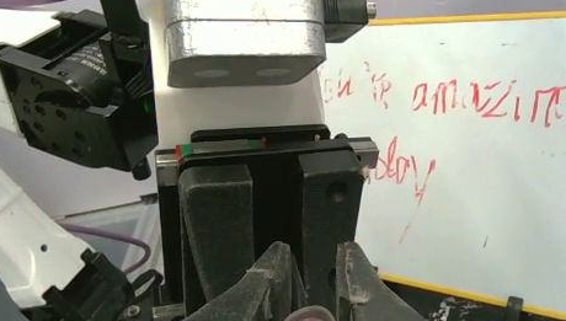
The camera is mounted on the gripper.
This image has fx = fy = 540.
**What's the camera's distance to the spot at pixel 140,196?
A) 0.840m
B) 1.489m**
A) 0.840m

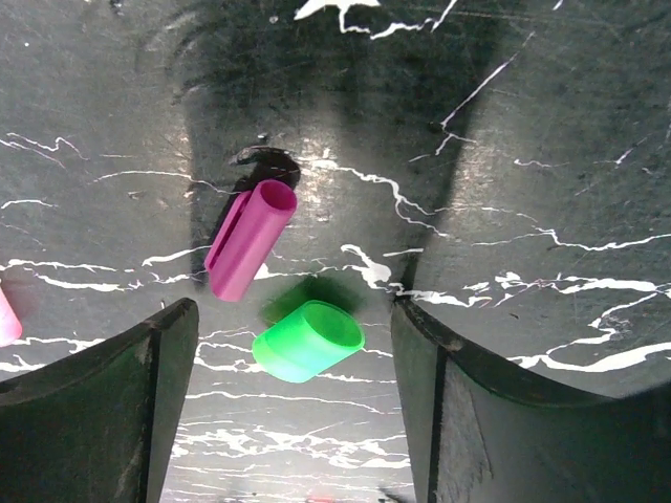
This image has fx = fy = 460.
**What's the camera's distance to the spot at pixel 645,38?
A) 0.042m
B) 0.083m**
B) 0.083m

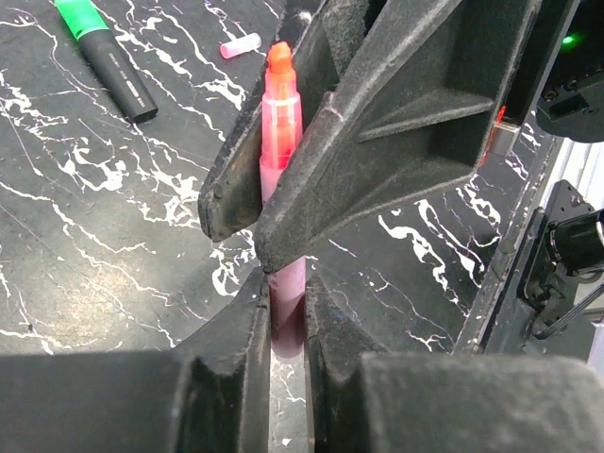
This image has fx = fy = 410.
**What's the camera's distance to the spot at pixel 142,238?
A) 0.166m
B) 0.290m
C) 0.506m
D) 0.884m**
B) 0.290m

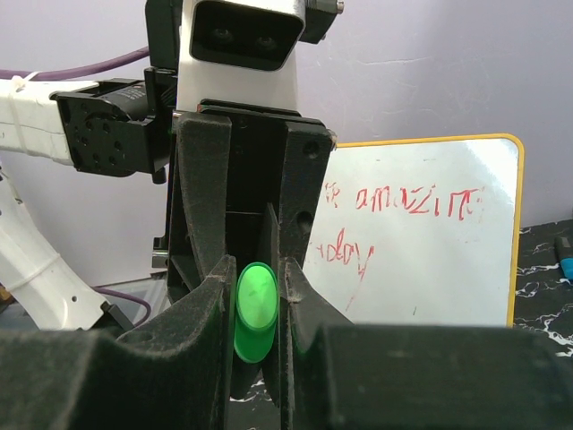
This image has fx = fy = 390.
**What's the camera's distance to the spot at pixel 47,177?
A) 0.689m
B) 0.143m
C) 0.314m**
A) 0.689m

